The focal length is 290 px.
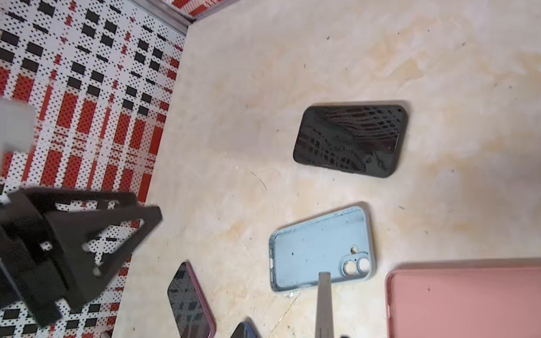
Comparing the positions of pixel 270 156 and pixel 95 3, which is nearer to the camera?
pixel 270 156

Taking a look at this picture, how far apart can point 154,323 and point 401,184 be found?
52.4 centimetres

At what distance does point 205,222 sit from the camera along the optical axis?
1.729 feet

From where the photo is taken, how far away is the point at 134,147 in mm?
779

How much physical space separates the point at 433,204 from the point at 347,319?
14.2 cm

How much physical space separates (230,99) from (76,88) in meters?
0.36

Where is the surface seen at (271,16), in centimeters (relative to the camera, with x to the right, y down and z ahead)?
(0.7, -24.4, 53.0)

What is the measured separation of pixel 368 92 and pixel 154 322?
54.1 cm

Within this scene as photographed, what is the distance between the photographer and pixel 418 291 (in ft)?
0.79

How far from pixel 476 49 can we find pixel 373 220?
0.602 ft

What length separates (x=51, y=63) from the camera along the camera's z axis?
681mm

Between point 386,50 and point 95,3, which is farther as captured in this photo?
point 95,3

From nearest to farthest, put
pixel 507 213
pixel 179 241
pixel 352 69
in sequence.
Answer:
pixel 507 213, pixel 352 69, pixel 179 241

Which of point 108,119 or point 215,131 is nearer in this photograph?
point 215,131

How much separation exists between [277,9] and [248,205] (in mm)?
314

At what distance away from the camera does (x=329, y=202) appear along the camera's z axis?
34.4 centimetres

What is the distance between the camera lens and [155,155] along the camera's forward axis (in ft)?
2.66

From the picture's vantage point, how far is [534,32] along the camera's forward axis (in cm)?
22.5

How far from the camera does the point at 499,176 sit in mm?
218

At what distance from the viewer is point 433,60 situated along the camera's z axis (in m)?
0.29

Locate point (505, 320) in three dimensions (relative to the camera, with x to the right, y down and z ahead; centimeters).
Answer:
(17.9, 10.8, 19.0)

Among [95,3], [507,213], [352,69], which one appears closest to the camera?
[507,213]

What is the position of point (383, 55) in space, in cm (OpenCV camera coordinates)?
(13.4, -12.5, 33.7)
